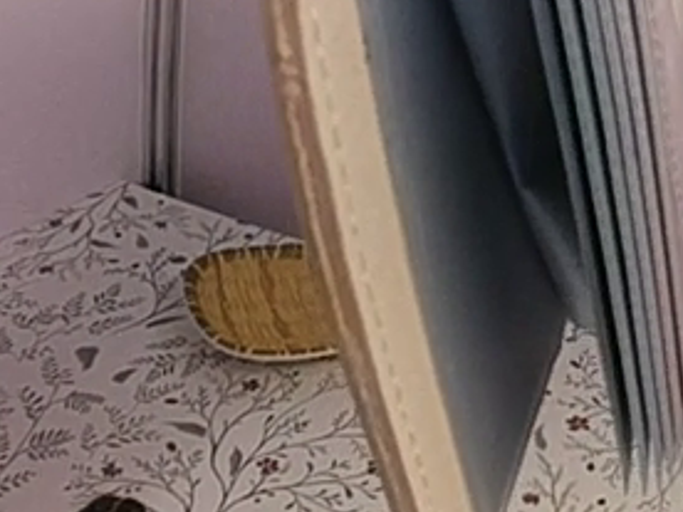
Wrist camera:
<question>If I'm looking through this camera, how far away is the spot at <288, 476>?</question>
<answer>Approx. 56.0 cm.</answer>
<question>What's the distance to the spot at <149, 169> from the camera position?</question>
<answer>Approx. 97.9 cm.</answer>
<question>How far is the spot at <176, 382> from me, looking through this camera?</question>
<answer>Approx. 63.8 cm.</answer>
<question>distance the spot at <228, 77> and the spot at <327, 25></question>
<answer>Approx. 87.3 cm.</answer>
<question>Estimate the real-world distance between the spot at <288, 476> and the spot at <129, 466>.</question>
<answer>Approx. 10.7 cm.</answer>
<question>As seen in the photo, which lies farther from the camera: the spot at <327, 25> or the spot at <201, 471>?</question>
<answer>The spot at <201, 471>.</answer>
